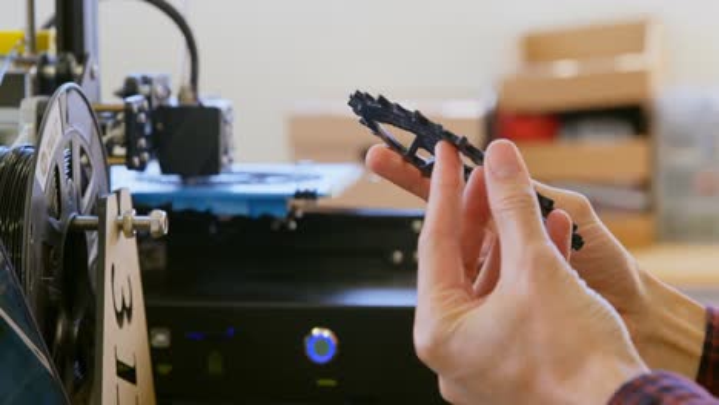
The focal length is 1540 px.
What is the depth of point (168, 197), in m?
1.092
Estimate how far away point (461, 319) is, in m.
0.800
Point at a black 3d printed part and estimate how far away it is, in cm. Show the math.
Location: (426, 141)
Edges: (352, 98), (583, 240)
Apparent size = √((583 - 352)² + (240 - 98)²) = 271 px
True size ≈ 15.0 cm
Distance = focal length · true size / apparent size = 1540 · 15.0 / 271 = 85.2 cm
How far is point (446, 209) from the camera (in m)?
0.829
